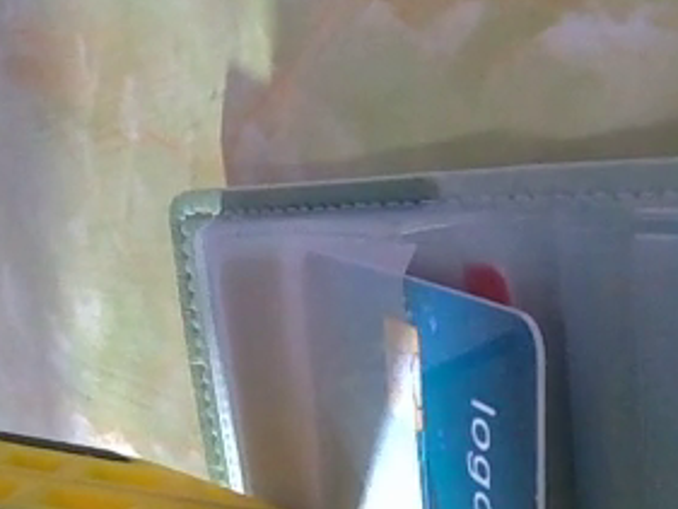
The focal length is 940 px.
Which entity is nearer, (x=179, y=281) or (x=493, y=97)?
(x=493, y=97)

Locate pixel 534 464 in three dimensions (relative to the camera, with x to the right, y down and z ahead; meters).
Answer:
(0.018, 0.019, 0.084)

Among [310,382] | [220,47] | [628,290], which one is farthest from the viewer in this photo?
[220,47]

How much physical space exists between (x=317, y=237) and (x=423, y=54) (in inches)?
1.03

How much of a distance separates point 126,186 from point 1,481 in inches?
2.91

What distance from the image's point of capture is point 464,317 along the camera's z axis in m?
0.092

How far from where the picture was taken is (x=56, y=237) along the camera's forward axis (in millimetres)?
220

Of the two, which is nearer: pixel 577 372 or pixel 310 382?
pixel 577 372

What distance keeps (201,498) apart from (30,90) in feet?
0.390

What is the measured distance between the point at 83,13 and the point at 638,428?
0.141 metres

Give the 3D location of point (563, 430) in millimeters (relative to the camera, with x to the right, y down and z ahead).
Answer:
(22, 17, 89)

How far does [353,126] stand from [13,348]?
0.536 feet

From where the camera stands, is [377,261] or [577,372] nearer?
[577,372]

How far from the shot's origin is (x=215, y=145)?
15.7 centimetres

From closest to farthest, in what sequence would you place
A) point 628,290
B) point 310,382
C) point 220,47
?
1. point 628,290
2. point 310,382
3. point 220,47

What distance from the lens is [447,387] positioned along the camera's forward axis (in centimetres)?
9.4

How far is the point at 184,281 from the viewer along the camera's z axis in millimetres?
169

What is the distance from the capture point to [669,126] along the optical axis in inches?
3.43

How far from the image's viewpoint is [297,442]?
131 mm

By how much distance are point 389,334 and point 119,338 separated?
4.19 inches

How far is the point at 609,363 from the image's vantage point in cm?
8.7

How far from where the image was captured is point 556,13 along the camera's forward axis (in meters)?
0.097

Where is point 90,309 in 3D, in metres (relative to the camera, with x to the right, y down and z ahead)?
(-0.052, 0.012, 0.212)
